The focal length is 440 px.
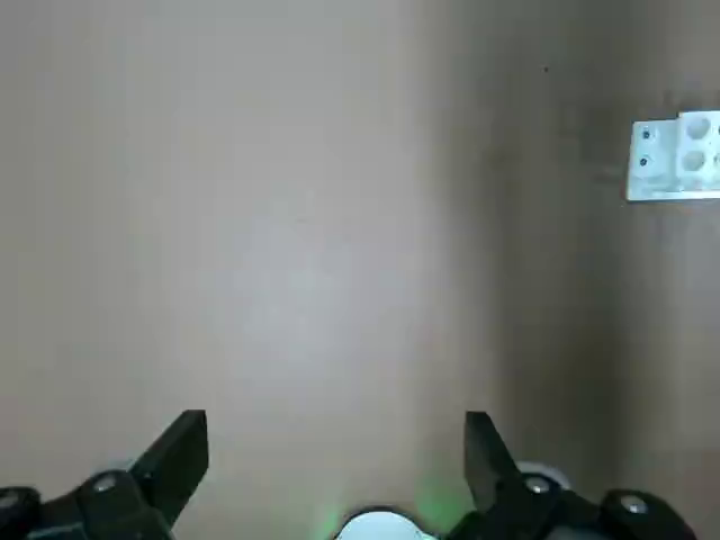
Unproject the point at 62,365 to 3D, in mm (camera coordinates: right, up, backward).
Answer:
(-466, -138, -673)

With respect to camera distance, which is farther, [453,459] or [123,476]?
[453,459]

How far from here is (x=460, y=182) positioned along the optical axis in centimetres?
58.5

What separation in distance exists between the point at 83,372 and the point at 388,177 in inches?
21.88

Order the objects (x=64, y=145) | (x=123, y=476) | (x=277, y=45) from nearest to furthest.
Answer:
1. (x=123, y=476)
2. (x=277, y=45)
3. (x=64, y=145)

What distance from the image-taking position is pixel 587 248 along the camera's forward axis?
0.60 m

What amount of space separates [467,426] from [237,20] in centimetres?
58.8

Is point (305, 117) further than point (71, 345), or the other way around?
point (71, 345)

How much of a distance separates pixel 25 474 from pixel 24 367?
0.647ft

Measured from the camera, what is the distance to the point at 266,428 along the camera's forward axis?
685 millimetres

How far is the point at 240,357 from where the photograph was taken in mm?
658

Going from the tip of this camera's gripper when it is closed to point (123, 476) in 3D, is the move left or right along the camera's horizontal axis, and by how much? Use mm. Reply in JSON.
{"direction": "left", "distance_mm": 47}

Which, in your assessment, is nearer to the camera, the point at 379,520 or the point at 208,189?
the point at 208,189

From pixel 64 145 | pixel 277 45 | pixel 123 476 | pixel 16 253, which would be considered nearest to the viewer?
pixel 123 476

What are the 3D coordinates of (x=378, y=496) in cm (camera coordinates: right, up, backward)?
(2.7, -35.9, -70.7)

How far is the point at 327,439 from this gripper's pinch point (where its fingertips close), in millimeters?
569

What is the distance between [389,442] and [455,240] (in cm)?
33.1

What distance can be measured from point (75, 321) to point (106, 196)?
200 mm

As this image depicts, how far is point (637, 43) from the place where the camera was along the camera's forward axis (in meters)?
0.54

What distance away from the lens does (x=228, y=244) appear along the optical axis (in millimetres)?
618

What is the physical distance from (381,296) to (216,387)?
29.4cm

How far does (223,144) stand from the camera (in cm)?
58.6

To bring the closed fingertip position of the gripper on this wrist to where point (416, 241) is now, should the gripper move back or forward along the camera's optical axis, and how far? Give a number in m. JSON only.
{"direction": "forward", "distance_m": 0.450}

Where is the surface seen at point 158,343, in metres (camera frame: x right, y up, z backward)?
(-0.309, -0.102, -0.659)

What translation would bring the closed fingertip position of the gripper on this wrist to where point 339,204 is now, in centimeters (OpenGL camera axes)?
(-2.3, 14.9, -44.2)

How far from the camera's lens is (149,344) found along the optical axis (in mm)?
659

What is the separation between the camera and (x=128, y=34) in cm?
55.8
